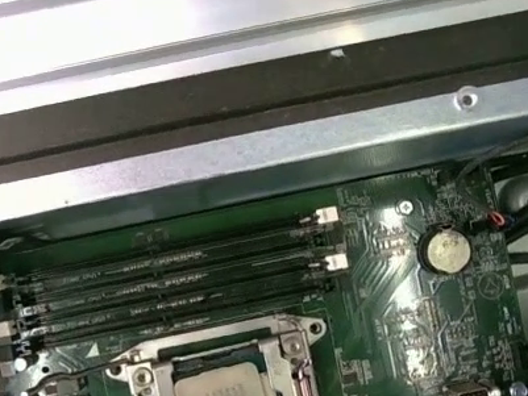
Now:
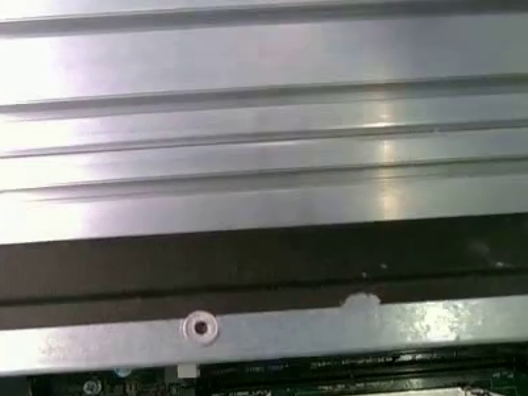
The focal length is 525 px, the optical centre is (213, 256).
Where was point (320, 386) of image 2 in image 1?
[141, 330]
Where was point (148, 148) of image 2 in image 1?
out of view
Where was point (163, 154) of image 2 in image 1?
out of view
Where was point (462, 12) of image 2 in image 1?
out of view
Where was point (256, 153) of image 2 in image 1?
hidden
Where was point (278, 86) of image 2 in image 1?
[85, 62]
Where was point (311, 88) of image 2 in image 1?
[116, 59]
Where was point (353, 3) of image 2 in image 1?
out of view
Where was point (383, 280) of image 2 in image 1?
moved
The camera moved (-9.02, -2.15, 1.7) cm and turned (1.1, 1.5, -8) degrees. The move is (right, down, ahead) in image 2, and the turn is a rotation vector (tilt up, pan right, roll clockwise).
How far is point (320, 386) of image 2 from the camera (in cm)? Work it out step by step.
Same point in image 1: (141, 330)
Lens distortion: small
Corrected for the turn = (141, 330) rotated by (-1.1, -1.5, 8) degrees = (116, 329)
Shift in x = 116 - 320 = -204 px
Pixels from centre = 116 - 213 = -97 px
Depth = (focal length * move right - pixels from centre * move ahead) / shift = (525 * (-9.02) - (-97) * 1.7) / (-204) = (-4735.5 - (-164.9)) / (-204) = -4570.6 / (-204) = 22.4 cm
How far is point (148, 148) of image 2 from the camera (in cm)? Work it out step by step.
Same point in image 1: out of view, so can't triangulate
Depth by eye ~ 25.3 cm
